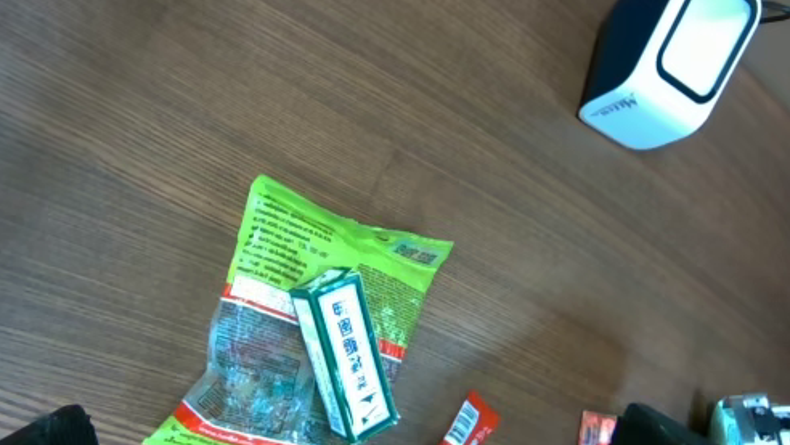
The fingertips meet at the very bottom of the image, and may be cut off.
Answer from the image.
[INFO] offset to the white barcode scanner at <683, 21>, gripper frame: 23.5 cm to the right, then 5.6 cm up, then 33.6 cm forward
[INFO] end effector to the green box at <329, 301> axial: 17.2 cm
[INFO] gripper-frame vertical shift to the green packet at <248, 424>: 13.7 cm down
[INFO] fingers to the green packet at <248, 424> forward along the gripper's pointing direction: 14.0 cm
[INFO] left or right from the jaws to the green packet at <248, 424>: left
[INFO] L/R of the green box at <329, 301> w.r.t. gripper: left
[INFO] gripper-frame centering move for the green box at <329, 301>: 1.5 cm to the left, then 7.8 cm down
